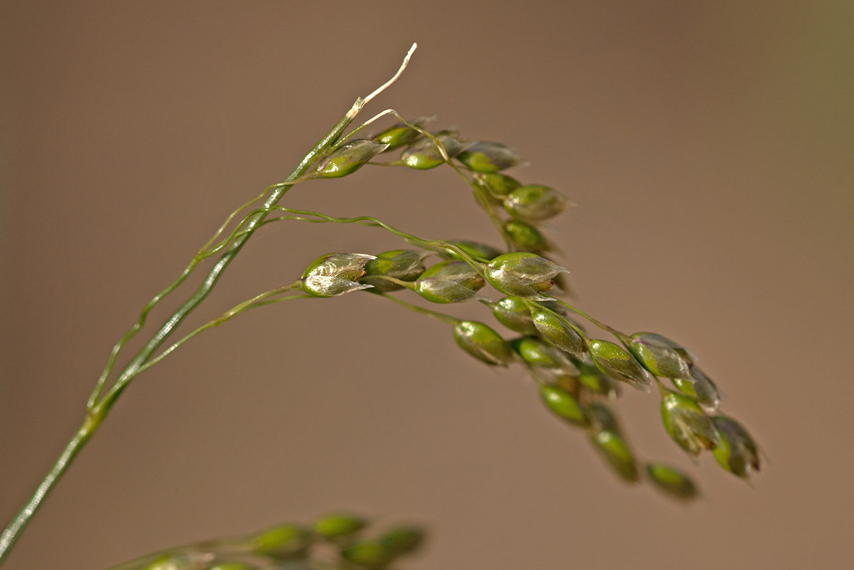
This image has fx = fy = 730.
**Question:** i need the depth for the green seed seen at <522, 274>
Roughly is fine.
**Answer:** 3 centimeters.

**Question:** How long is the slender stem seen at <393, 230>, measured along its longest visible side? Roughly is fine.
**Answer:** That's around 1 centimeter.

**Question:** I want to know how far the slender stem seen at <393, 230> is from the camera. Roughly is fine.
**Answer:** Roughly 3 centimeters.

